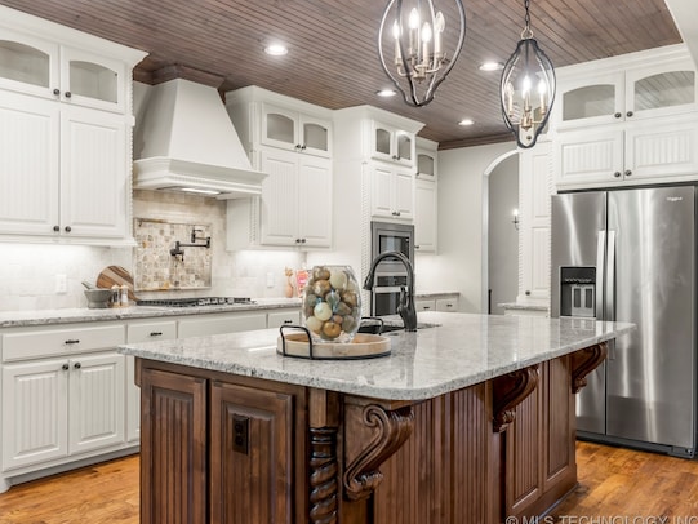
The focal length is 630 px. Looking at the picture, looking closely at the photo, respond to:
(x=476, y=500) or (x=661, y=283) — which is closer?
(x=476, y=500)

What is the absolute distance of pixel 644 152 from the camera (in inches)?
170

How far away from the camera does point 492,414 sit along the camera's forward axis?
8.41ft

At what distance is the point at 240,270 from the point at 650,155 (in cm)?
325

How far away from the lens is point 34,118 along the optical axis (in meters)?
3.66

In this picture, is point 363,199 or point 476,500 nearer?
point 476,500

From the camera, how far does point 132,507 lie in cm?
311

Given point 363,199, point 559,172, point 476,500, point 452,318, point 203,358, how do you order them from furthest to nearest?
point 363,199 → point 559,172 → point 452,318 → point 476,500 → point 203,358

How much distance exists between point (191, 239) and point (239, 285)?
24.7 inches

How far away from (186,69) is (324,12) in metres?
1.42

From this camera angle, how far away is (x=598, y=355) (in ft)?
11.0

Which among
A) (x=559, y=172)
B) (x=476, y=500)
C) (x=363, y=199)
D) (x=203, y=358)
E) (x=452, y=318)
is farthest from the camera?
(x=363, y=199)

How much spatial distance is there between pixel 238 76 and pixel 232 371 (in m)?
3.42

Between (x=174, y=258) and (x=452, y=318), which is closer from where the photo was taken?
(x=452, y=318)

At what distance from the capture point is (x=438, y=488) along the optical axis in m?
2.24

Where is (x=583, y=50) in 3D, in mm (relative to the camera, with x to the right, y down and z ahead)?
(1566, -1408, 4288)

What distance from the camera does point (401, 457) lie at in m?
2.08

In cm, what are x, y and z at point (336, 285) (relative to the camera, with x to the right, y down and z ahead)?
(-4, 8, 203)

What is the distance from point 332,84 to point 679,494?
3610 millimetres

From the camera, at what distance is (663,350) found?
13.5 feet

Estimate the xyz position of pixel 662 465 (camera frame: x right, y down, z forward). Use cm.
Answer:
(191, 124, 393)

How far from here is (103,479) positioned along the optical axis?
3541 mm

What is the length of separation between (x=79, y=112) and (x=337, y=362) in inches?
110
